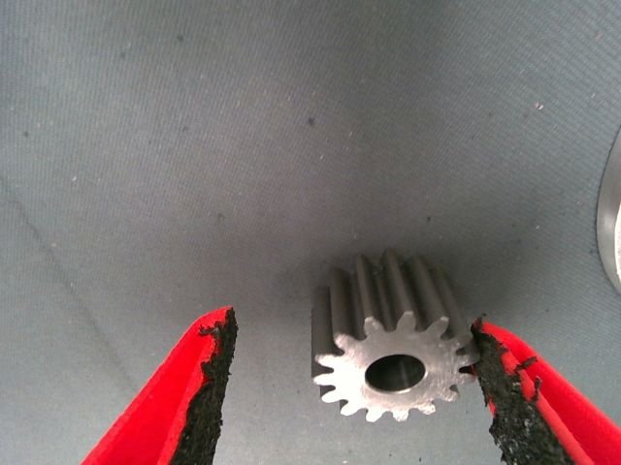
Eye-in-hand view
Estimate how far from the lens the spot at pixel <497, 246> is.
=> Approximately 10.8 cm.
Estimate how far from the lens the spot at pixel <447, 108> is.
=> Approximately 8.7 cm.
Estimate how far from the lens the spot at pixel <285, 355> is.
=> Approximately 13.3 cm.
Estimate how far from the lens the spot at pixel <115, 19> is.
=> Approximately 7.6 cm.
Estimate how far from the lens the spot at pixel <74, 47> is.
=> Approximately 7.8 cm.
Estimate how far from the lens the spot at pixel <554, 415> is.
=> Approximately 6.4 cm.
